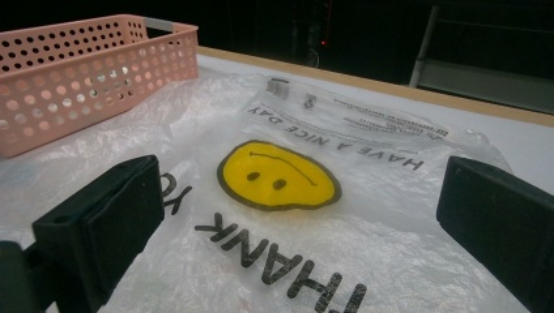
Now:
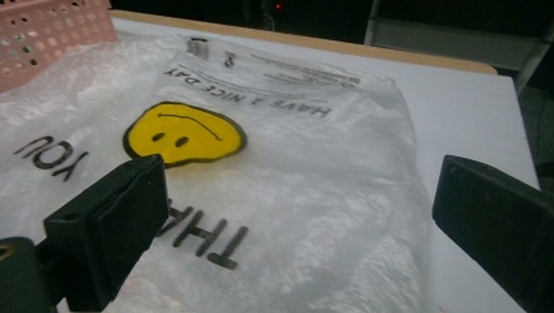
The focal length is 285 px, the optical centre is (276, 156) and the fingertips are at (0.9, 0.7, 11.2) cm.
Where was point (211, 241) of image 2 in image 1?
[328, 297]
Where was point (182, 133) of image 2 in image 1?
[277, 175]
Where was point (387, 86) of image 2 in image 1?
[477, 141]
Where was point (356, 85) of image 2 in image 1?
[443, 137]
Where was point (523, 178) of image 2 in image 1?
out of view
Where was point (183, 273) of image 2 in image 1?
out of view
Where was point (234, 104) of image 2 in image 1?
[319, 148]
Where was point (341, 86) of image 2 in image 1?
[429, 138]
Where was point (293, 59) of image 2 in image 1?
[378, 107]
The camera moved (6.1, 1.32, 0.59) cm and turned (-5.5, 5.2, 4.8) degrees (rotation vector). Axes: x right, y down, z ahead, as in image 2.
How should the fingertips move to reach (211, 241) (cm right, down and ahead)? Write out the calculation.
Match in image 1: (328, 297)
Lens distortion: small
Without the rotation = (328, 297) rotated by (5.5, -5.2, -4.8) degrees = (310, 259)
Disparity in x = 310 − 211 = 99 px
Pixels from centre = 310 − 276 = 34 px
Depth = (focal length × move right − pixels from centre × move ahead) ÷ disparity = (285 × 6.1 − 34 × 0.59) ÷ 99 = (1738.5 − 20.06) ÷ 99 = 1718.44 ÷ 99 = 17.4 cm
Right of the camera = (x − centre x) × depth ÷ focal length = (211 − 276) × 17.4 ÷ 285 = -4.0 cm
Down from the camera = (y − centre y) × depth ÷ focal length = (241 − 156) × 17.4 ÷ 285 = 5.2 cm
Offset = (right, down, depth) − fingertips = (-4.0, 5.2, 17.4) − (0.9, 0.7, 11.2) = (-4.9, 4.5, 6.2) cm
Between the fingers? no
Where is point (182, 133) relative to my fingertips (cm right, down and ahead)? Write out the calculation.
Match in image 1: (277, 175)
Lens distortion: small
Without the rotation = (277, 175) rotated by (5.5, -5.2, -4.8) degrees = (252, 149)
Disparity in x = 252 − 182 = 70 px
Pixels from centre = 252 − 276 = -24 px
Depth = (focal length × move right − pixels from centre × move ahead) ÷ disparity = (285 × 6.1 − (-24) × 0.59) ÷ 70 = (1738.5 − (-14.16)) ÷ 70 = 1752.66 ÷ 70 = 25.0 cm
Right of the camera = (x − centre x) × depth ÷ focal length = (182 − 276) × 25.0 ÷ 285 = -8.2 cm
Down from the camera = (y − centre y) × depth ÷ focal length = (133 − 156) × 25.0 ÷ 285 = -2.0 cm
Offset = (right, down, depth) − fingertips = (-8.2, -2.0, 25.0) − (0.9, 0.7, 11.2) = (-9.1, -2.7, 13.8) cm
Between the fingers? no
